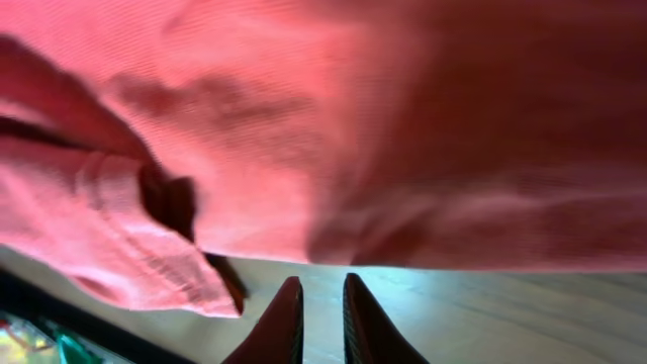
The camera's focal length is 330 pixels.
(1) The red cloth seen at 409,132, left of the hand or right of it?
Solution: right
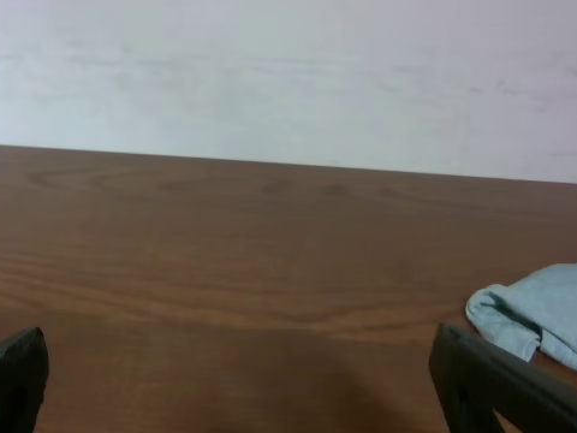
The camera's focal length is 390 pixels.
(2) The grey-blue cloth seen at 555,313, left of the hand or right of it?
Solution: right
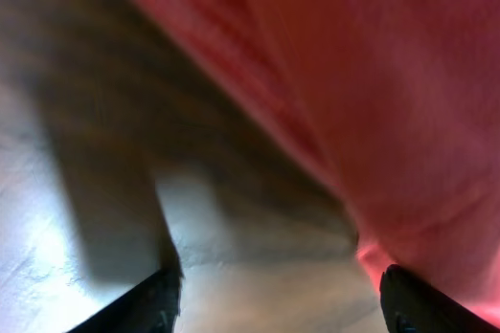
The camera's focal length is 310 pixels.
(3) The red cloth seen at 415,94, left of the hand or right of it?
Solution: right
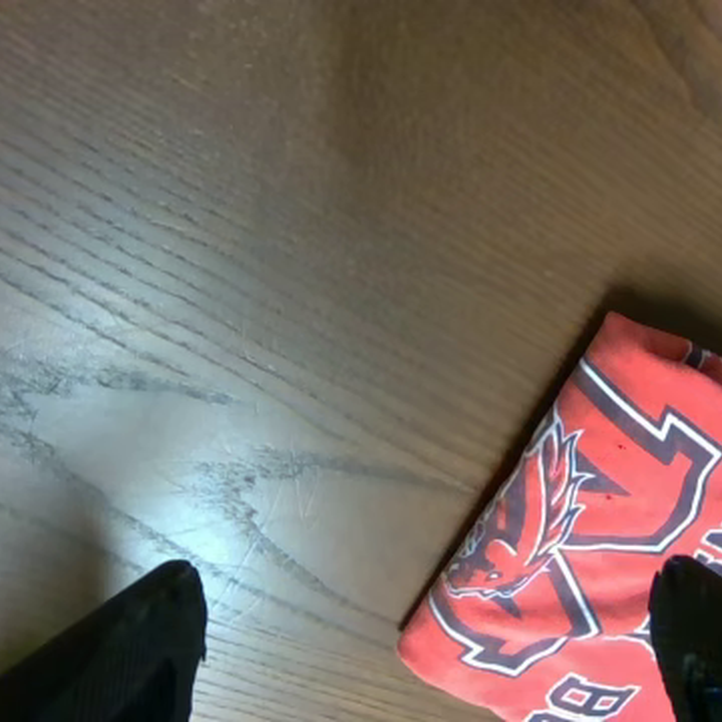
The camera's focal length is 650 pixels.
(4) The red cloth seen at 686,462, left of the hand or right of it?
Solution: right
